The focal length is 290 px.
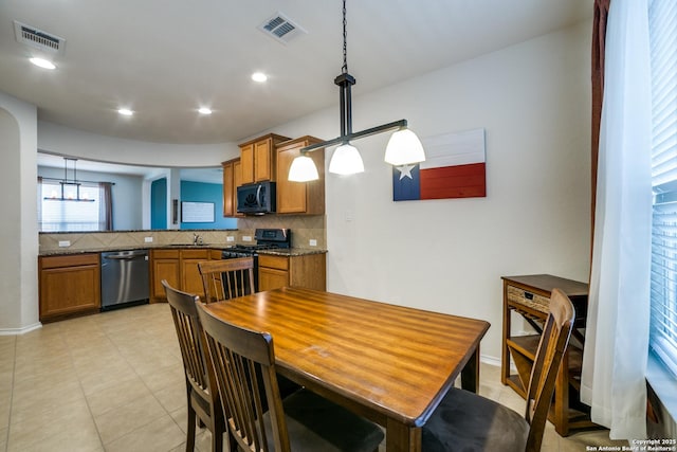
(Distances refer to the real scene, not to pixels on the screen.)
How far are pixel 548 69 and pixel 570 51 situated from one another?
16cm

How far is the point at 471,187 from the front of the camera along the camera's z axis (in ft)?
8.27

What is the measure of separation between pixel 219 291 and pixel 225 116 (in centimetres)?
246

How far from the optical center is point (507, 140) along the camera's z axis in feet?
7.82

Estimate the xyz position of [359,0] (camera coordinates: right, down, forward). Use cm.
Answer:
(13, -147, 187)

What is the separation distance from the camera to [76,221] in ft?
24.2

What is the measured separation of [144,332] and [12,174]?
7.70ft

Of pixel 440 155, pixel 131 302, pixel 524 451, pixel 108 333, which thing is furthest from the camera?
pixel 131 302

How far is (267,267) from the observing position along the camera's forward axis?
11.3 ft

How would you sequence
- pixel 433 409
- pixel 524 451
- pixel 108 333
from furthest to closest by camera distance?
pixel 108 333
pixel 524 451
pixel 433 409

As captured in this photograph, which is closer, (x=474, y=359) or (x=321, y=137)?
(x=474, y=359)

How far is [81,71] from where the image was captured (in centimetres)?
267

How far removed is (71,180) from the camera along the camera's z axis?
7.24 m

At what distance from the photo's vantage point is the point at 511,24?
2123mm

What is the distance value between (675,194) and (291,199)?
3.17m

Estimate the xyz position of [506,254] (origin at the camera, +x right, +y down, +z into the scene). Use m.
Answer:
(1.40, 0.24, 2.39)

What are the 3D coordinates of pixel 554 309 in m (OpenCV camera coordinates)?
(0.84, 0.32, 1.11)

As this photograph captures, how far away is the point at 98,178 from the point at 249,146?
20.3 ft

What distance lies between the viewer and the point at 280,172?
12.4ft

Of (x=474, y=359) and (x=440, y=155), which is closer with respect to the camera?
(x=474, y=359)

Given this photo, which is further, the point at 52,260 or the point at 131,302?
the point at 131,302

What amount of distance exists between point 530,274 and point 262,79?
301 centimetres

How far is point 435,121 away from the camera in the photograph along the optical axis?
2.74m
